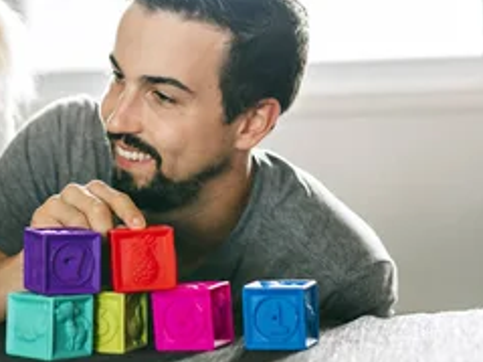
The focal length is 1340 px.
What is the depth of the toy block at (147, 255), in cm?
147.6
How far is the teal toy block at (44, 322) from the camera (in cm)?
137.6
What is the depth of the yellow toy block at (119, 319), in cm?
140.7
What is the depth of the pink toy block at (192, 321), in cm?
140.7
